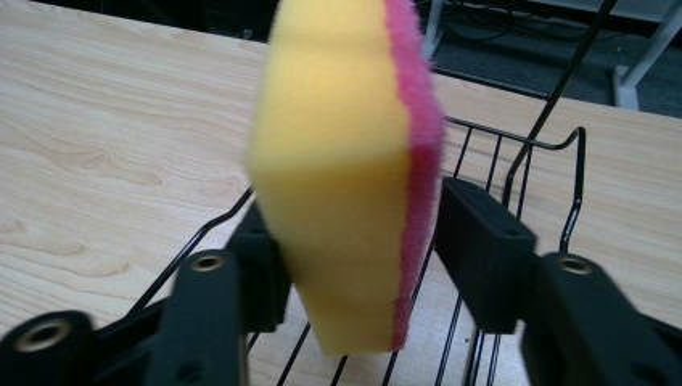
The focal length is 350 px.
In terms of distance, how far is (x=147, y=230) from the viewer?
0.210m

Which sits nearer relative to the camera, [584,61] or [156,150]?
[156,150]

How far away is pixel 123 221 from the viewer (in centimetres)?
21.5

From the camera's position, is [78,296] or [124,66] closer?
[78,296]

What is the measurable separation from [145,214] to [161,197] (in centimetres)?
1.5

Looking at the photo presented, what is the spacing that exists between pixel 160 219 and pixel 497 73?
1.462m

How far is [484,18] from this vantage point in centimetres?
163.3

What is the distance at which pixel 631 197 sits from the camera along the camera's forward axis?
0.717ft

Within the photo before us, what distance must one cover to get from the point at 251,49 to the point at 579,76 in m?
1.478

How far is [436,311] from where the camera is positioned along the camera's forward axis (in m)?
0.178

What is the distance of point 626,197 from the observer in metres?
0.219

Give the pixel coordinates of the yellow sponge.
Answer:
(338, 185)

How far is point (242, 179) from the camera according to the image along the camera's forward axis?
0.233 m

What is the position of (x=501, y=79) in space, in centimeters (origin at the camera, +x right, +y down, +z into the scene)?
(62.3, -43.9, 135.0)

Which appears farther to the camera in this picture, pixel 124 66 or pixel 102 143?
pixel 124 66

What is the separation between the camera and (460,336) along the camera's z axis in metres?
0.170

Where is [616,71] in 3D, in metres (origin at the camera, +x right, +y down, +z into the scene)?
(1.033, -0.453, 1.296)

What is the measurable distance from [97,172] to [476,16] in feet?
5.948
